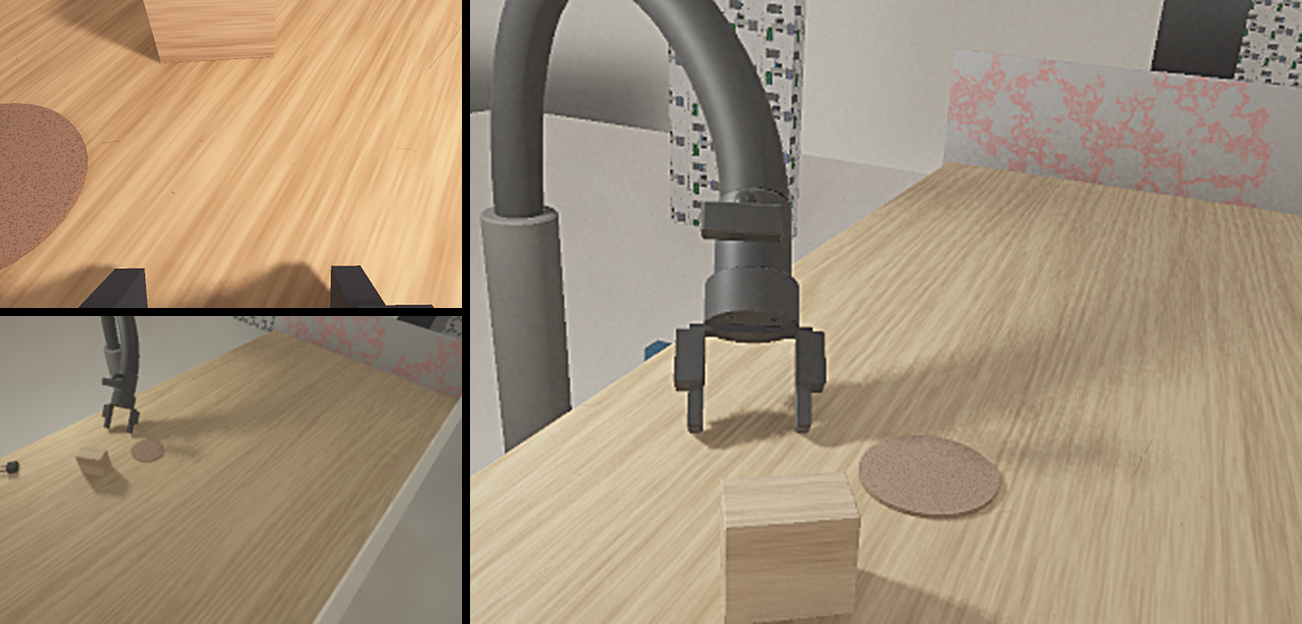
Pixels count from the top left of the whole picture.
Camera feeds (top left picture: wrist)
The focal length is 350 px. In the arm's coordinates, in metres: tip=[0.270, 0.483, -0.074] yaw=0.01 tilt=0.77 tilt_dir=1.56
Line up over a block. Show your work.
Block: at (211, 19)
Spot straight below the gripper: (239, 297)
Error right in the image ≈ -0.019 m
Error up in the image ≈ 0.146 m
Image right, in the arm's axes = (cos(yaw), sin(yaw)) = (cos(0.01), sin(0.01)) = (1.000, 0.010)
Image up, in the arm's axes = (-sin(yaw), cos(yaw)) = (-0.010, 1.000)
Move = error right × image right + error up × image up = -0.019 × (1.000, 0.010) + 0.146 × (-0.010, 1.000) = (-0.020, 0.146) m
Goal = tip + move = (0.270, 0.483) + (-0.020, 0.146) = (0.250, 0.629) m
Length of the move = √((-0.020)² + 0.146²) = 0.147 m
Lined up to begin with (within 0.02 m)? 0.147 ≥ 0.02, so no
